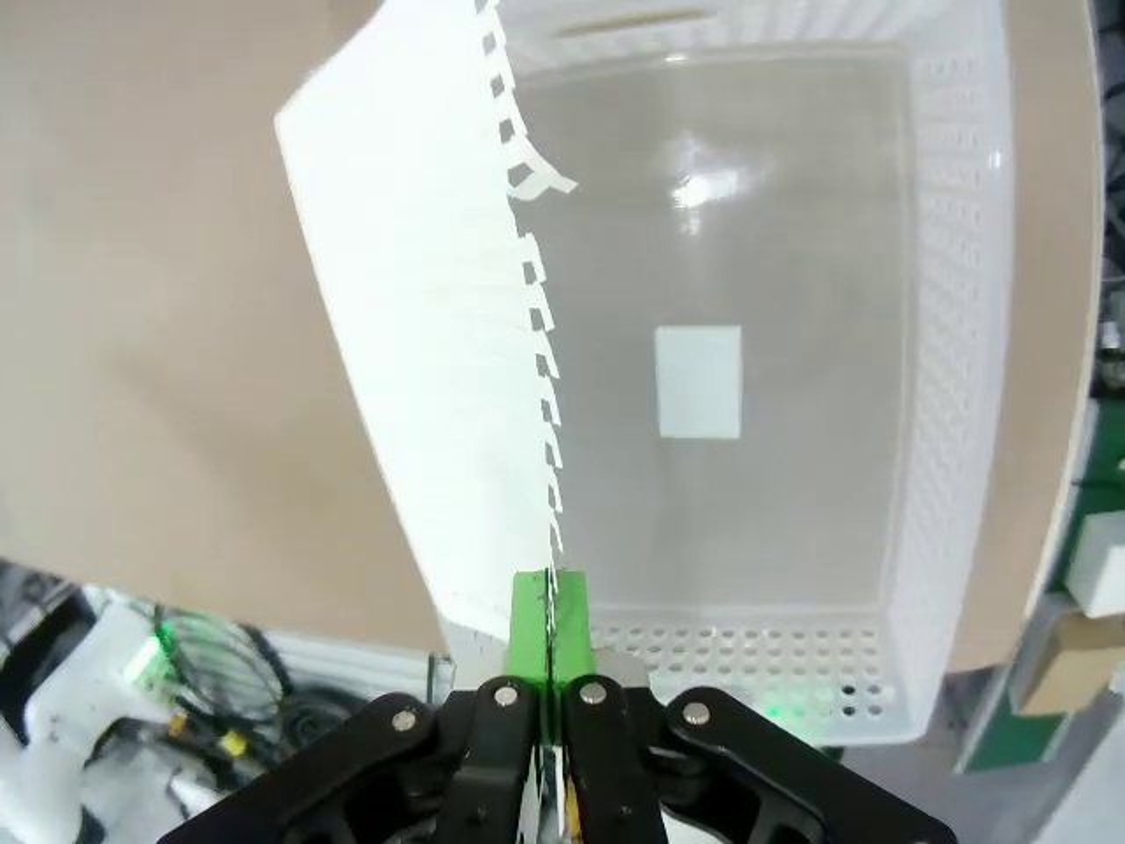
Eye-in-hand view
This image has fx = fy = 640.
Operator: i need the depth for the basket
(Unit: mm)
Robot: 185
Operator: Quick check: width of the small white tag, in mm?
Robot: 36
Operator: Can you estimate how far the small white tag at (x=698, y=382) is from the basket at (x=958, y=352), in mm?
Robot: 110
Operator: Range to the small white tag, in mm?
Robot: 264
